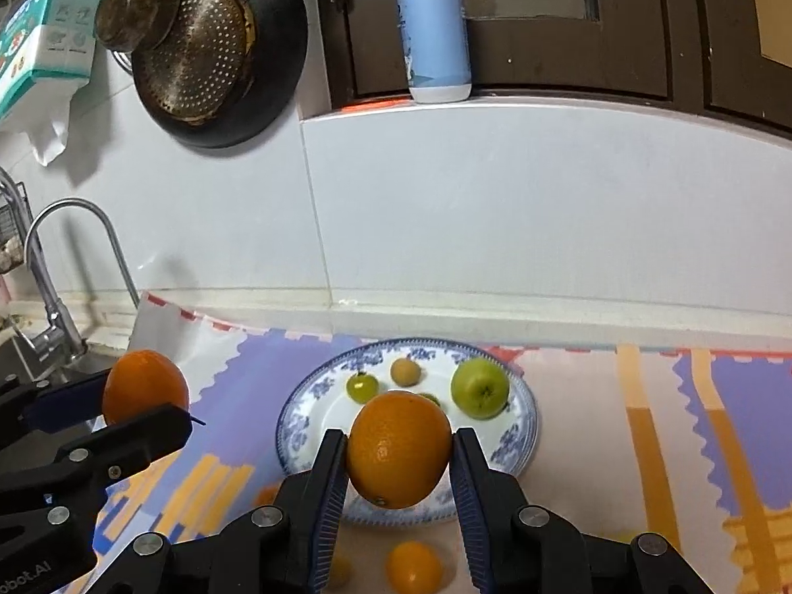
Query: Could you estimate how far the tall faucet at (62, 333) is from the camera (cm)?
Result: 51 cm
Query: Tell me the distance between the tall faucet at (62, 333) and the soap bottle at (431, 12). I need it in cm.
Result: 69 cm
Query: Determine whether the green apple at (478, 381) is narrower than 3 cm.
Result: no
